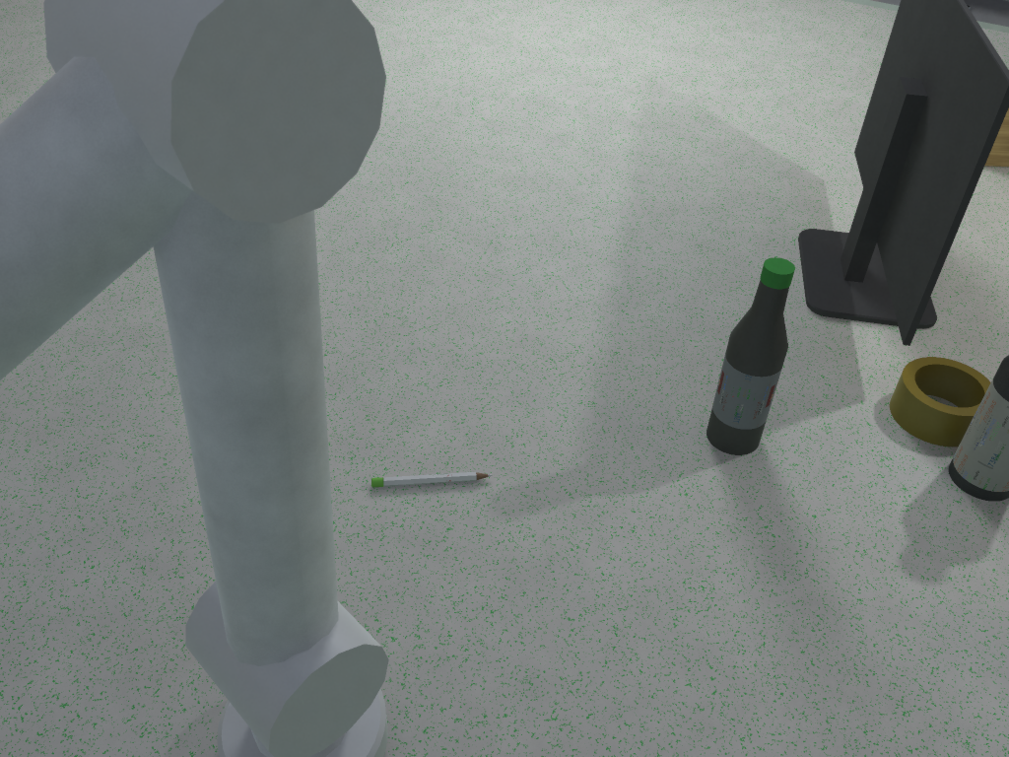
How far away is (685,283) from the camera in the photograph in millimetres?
1251

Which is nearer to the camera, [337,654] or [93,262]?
[93,262]

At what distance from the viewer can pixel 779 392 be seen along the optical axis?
1.078 m

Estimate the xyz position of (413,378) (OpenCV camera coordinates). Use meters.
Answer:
(-0.110, 0.001, 1.077)

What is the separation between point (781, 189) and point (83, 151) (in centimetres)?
129.4

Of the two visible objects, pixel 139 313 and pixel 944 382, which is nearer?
pixel 944 382

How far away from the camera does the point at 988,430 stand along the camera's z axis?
911mm

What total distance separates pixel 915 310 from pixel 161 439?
2.812 feet

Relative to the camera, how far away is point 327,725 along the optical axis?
62.8 cm

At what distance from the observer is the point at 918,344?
3.804 ft

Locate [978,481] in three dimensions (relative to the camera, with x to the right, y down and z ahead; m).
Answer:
(0.502, 0.109, 0.944)

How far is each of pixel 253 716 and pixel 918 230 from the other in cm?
88.2

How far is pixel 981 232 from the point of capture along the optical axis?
138.2 cm

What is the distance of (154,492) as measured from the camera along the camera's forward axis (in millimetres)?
928

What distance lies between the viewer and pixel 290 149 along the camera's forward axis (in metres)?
0.368

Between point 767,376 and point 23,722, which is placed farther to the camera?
point 767,376

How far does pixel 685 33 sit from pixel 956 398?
1.251 meters

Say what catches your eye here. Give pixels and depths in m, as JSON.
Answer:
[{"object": "bottle", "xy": [752, 365], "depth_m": 0.913}]
